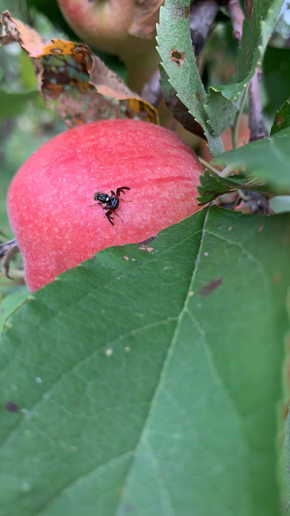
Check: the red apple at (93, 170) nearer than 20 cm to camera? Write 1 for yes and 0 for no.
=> 1
